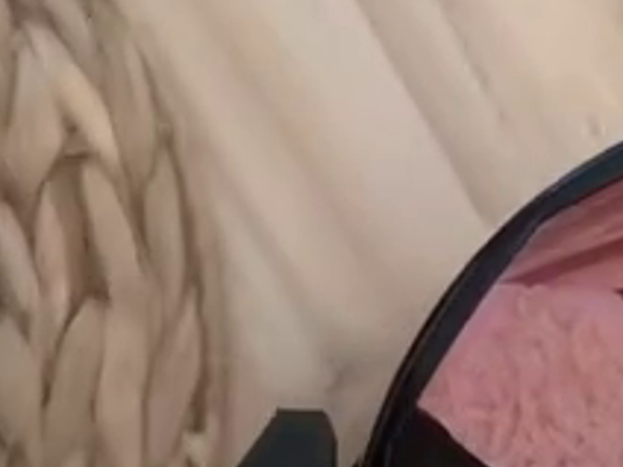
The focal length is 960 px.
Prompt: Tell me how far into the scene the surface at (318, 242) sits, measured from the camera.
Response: about 254 mm

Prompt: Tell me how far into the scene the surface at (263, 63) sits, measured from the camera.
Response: about 256 mm

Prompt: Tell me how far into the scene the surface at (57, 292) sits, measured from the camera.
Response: about 231 mm

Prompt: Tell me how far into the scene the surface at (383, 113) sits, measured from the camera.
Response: about 261 mm

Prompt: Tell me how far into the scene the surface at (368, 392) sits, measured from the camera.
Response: about 252 mm

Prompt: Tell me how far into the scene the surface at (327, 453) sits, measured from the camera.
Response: about 90 mm

